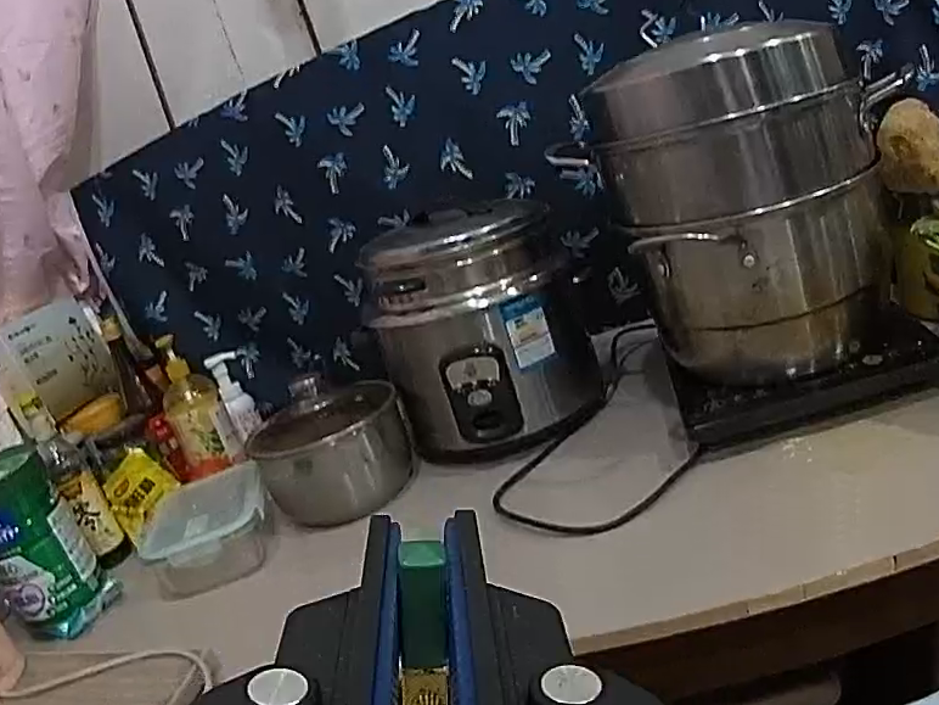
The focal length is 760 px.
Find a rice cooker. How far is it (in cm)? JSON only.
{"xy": [470, 297], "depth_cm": 78.8}
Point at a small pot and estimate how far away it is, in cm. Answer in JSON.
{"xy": [335, 457], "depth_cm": 81.0}
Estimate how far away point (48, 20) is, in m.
1.028
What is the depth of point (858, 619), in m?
0.593
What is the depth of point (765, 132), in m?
0.576
